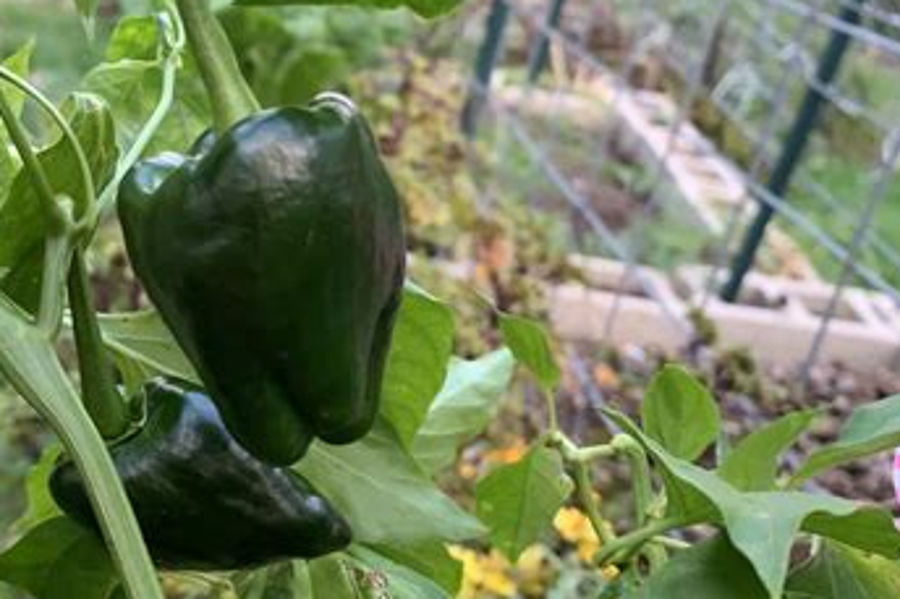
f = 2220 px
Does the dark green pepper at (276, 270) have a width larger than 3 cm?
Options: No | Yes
Yes
